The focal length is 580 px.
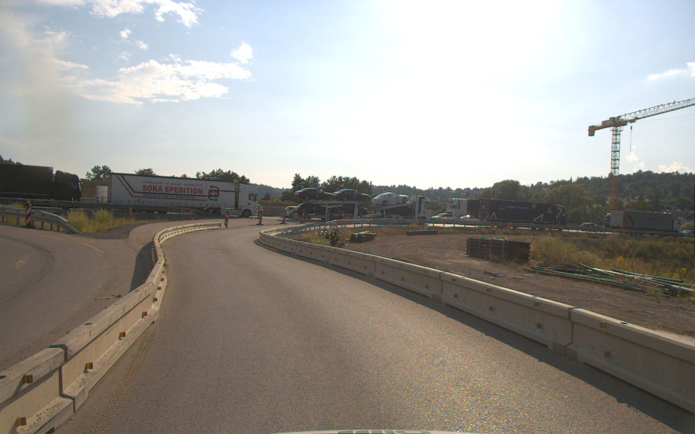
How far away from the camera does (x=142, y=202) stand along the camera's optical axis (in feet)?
209

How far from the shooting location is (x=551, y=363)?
6.01 metres

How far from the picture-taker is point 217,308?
371 inches

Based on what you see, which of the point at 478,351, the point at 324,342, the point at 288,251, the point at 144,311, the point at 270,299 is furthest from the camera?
the point at 288,251

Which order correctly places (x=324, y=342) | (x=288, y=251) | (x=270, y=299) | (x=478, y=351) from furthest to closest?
1. (x=288, y=251)
2. (x=270, y=299)
3. (x=324, y=342)
4. (x=478, y=351)

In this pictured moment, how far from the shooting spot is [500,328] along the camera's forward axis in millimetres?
7847

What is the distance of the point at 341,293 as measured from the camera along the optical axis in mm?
10977

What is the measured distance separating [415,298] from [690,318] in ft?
21.9

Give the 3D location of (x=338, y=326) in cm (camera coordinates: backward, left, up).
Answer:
(-793, 20, -146)

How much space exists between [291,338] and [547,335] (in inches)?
120

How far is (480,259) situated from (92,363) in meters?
26.3

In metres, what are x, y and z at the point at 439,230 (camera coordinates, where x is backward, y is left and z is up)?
(-72.02, -10.69, -2.03)

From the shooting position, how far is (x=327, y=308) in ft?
31.4

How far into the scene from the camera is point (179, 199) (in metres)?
65.7

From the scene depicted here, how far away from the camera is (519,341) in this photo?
710cm

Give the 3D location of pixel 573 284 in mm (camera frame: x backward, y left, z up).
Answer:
(-19150, -7205, -2231)

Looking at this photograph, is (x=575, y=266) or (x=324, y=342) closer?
(x=324, y=342)

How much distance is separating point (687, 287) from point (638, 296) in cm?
234

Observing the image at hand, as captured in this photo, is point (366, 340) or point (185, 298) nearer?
point (366, 340)

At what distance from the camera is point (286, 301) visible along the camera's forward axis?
10204 millimetres

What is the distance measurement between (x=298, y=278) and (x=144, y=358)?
759 centimetres

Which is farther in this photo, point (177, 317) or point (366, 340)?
point (177, 317)

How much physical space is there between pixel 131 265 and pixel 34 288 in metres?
4.74
